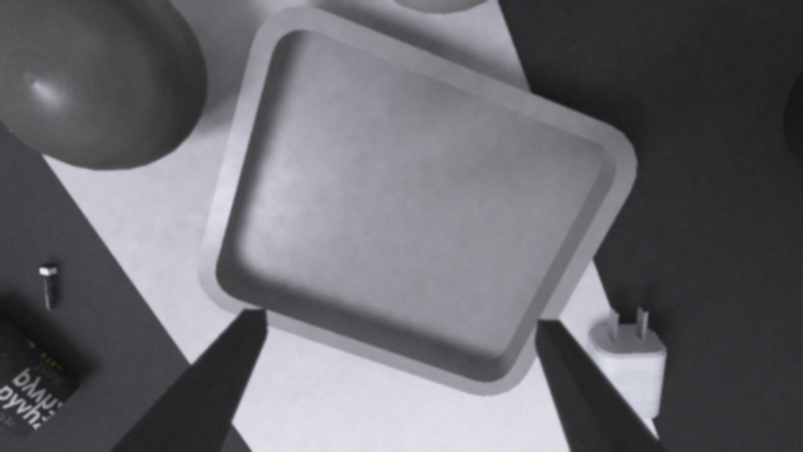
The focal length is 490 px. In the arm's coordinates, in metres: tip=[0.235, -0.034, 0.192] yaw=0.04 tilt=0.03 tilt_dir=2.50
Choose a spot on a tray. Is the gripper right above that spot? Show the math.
Tray: pixel (404, 202)
Where the gripper would land: (409, 210)
Offset right in the image ≈ -0.002 m
Offset up in the image ≈ 0.004 m
Image right, in the arm's axes = (cos(yaw), sin(yaw)) = (cos(0.04), sin(0.04)) = (0.999, 0.040)
Image up, in the arm's axes = (-sin(yaw), cos(yaw)) = (-0.040, 0.999)
Move = offset right × image right + offset up × image up = -0.002 × (0.999, 0.040) + 0.004 × (-0.040, 0.999) = (-0.002, 0.004) m
Target = tip + move = (0.235, -0.034) + (-0.002, 0.004) = (0.233, -0.030) m
Distance to move = √((-0.002)² + 0.004²) = 0.004 m
Lined up (within 0.02 m)? 0.004 < 0.02, so yes
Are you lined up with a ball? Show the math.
Ball: pixel (101, 79)
Where the gripper would land: (409, 210)
Offset right in the image ≈ -0.092 m
Offset up in the image ≈ 0.057 m
Image right, in the arm's axes = (cos(yaw), sin(yaw)) = (cos(0.04), sin(0.04)) = (0.999, 0.040)
Image up, in the arm's axes = (-sin(yaw), cos(yaw)) = (-0.040, 0.999)
Move = offset right × image right + offset up × image up = -0.092 × (0.999, 0.040) + 0.057 × (-0.040, 0.999) = (-0.094, 0.053) m
Target = tip + move = (0.235, -0.034) + (-0.094, 0.053) = (0.141, 0.019) m
Distance to move = √((-0.094)² + 0.053²) = 0.108 m
Lined up (within 0.02 m)? 0.108 ≥ 0.02, so no
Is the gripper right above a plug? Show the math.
Plug: pixel (630, 360)
Where the gripper would land: (409, 210)
Offset right in the image ≈ 0.099 m
Offset up in the image ≈ -0.056 m
Image right, in the arm's axes = (cos(yaw), sin(yaw)) = (cos(0.04), sin(0.04)) = (0.999, 0.040)
Image up, in the arm's axes = (-sin(yaw), cos(yaw)) = (-0.040, 0.999)
Move = offset right × image right + offset up × image up = 0.099 × (0.999, 0.040) + (-0.056) × (-0.040, 0.999) = (0.101, -0.052) m
Target = tip + move = (0.235, -0.034) + (0.101, -0.052) = (0.336, -0.086) m
Distance to move = √(0.101² + (-0.052)²) = 0.114 m
Lined up (within 0.02 m)? 0.114 ≥ 0.02, so no
